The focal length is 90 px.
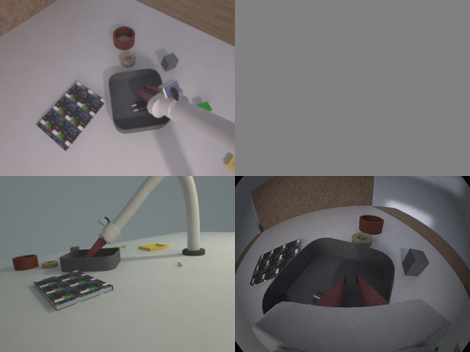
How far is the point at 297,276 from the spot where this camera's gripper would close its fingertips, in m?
0.125

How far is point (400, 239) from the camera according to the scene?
11.66 inches

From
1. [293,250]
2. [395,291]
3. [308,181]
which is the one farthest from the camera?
[308,181]

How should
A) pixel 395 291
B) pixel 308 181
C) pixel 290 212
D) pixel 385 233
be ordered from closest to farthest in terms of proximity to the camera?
pixel 395 291 → pixel 385 233 → pixel 308 181 → pixel 290 212

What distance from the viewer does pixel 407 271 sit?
0.173m

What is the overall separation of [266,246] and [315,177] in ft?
1.954

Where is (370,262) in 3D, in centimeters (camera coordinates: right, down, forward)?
(4.0, -0.4, 19.6)

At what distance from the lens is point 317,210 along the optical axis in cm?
59.7

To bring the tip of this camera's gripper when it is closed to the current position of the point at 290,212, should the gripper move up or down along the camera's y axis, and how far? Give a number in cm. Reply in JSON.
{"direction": "up", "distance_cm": 46.3}

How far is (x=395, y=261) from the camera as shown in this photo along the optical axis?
8.47 inches

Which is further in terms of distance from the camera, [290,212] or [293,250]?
[290,212]

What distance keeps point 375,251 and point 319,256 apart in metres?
0.144

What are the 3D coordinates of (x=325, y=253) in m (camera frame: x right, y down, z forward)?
(-0.073, -0.028, 0.229)

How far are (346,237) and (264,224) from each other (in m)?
0.849

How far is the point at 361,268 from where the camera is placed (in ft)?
0.646

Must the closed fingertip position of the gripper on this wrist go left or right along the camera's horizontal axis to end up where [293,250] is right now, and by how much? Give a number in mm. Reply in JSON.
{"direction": "left", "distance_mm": 183}

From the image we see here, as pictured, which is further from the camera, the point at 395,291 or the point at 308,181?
the point at 308,181

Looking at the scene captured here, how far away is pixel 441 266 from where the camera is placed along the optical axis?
0.205 meters

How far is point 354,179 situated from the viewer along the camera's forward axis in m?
0.475

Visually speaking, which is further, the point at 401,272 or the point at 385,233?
the point at 385,233

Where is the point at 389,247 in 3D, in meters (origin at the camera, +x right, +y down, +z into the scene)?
(0.117, -0.051, 0.255)

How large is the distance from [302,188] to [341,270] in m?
0.726

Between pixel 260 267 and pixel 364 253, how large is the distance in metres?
0.339

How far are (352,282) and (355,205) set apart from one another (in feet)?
2.479

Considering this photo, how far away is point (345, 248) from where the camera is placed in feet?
0.647

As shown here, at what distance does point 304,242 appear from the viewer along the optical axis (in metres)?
0.277

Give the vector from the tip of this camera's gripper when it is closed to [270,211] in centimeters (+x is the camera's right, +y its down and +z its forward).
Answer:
(-69.5, -47.7, 23.3)
